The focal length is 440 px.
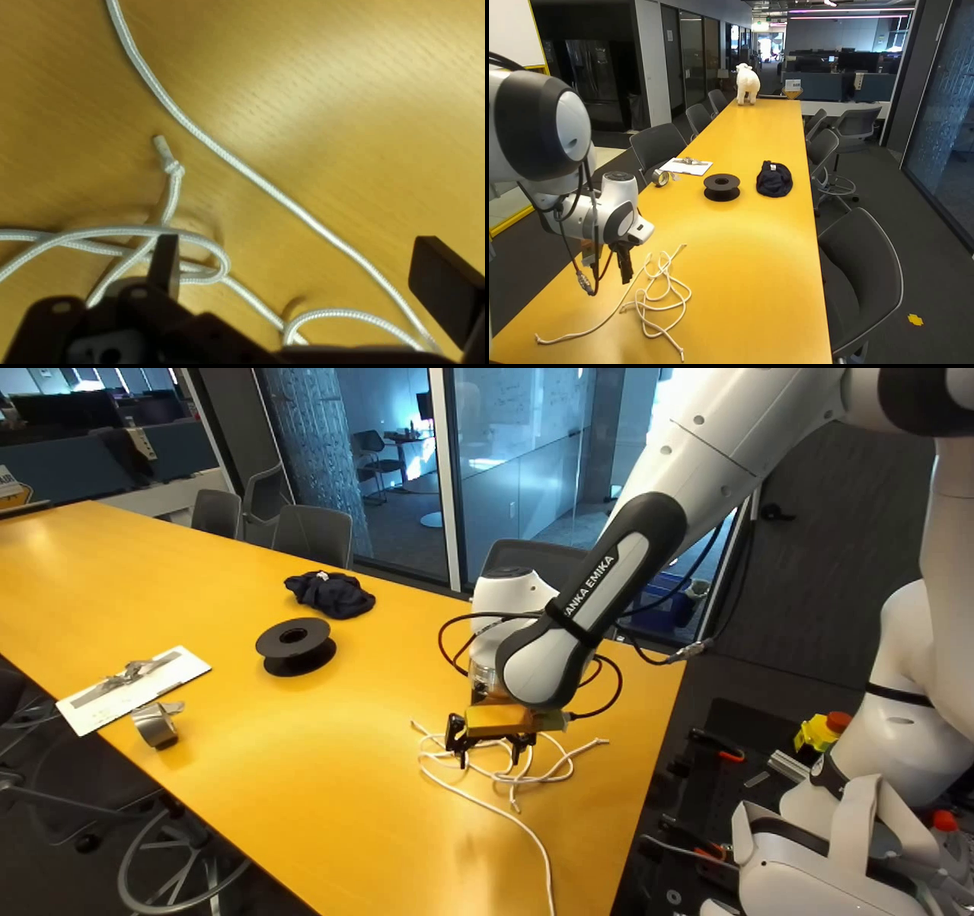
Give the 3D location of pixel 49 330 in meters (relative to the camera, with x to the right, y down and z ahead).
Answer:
(-0.044, 0.034, 0.095)

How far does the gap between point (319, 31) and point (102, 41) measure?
4.78 inches

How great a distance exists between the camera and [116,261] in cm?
25.7

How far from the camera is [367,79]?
0.265 m

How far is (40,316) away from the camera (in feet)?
0.328

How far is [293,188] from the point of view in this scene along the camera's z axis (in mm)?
270

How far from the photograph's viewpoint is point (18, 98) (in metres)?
0.228

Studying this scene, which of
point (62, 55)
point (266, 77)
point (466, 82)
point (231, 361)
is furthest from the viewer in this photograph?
point (466, 82)

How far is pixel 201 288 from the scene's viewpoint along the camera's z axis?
27.2 cm

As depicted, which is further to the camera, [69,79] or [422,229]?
[422,229]

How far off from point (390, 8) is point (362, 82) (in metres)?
0.044

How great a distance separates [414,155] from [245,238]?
4.67 inches

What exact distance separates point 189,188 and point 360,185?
0.108 m

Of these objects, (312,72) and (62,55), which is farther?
(312,72)

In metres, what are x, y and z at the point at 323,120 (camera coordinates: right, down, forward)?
(0.048, -0.037, 0.265)

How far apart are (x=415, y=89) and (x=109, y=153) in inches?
7.36

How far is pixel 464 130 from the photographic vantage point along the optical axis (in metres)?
0.285

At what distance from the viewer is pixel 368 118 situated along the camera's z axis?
0.887 feet

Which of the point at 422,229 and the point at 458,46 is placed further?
the point at 422,229

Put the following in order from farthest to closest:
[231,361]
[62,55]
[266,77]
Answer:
[266,77], [62,55], [231,361]

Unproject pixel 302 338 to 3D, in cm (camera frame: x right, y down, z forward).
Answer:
(3.9, 10.4, 29.1)

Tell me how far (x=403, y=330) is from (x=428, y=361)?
0.768 ft

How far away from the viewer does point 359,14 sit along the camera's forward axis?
0.256 meters
